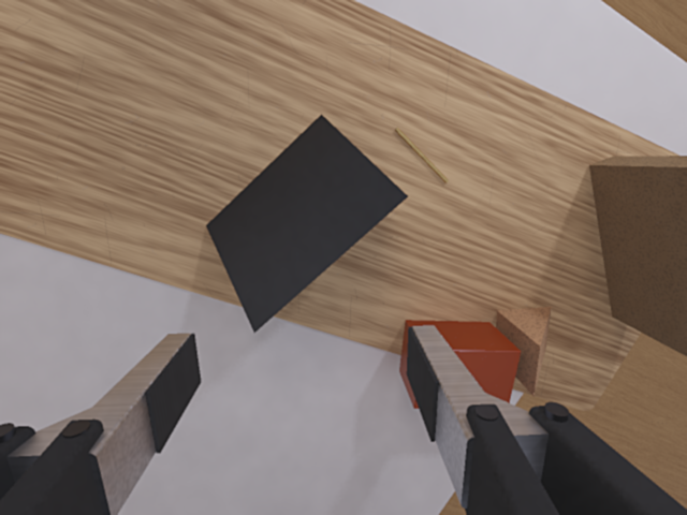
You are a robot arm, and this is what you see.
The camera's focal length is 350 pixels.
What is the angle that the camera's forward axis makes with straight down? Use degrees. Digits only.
16
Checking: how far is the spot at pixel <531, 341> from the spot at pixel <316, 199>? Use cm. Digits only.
19.4
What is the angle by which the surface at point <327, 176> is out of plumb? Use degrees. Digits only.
41
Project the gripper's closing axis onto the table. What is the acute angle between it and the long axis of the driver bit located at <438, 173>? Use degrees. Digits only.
43
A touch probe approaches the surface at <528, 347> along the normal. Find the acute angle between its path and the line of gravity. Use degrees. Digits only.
90
